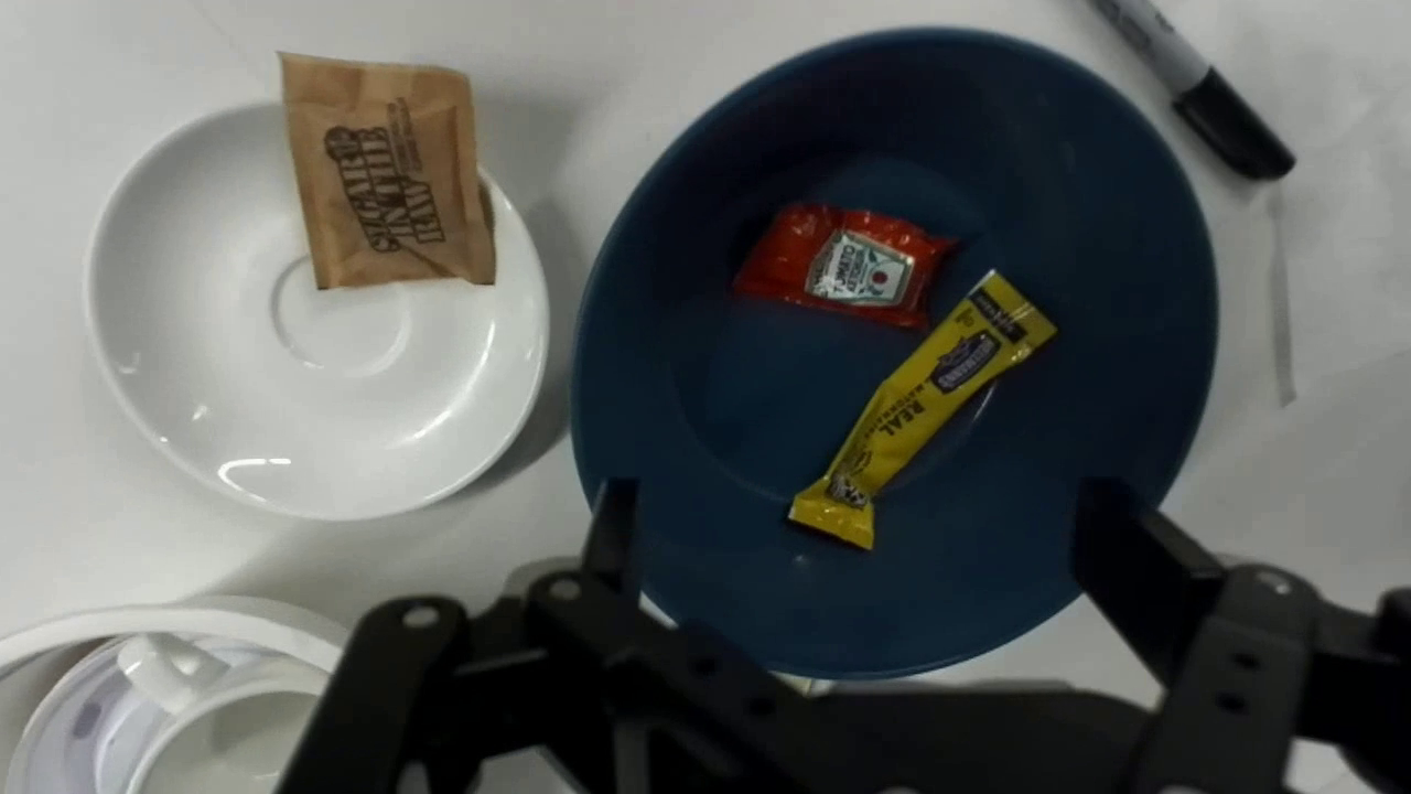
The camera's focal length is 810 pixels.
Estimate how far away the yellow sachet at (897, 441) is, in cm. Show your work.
True size ≈ 10.2 cm
Edges: (821, 531), (1022, 296)
Size in pixels = √((1022 - 821)² + (531 - 296)²) = 309 px
Depth = focal length · true size / size in pixels = 810 · 10.2 / 309 = 26.7 cm
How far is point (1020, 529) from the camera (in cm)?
26.5
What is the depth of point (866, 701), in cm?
9.2
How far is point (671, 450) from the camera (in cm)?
25.6
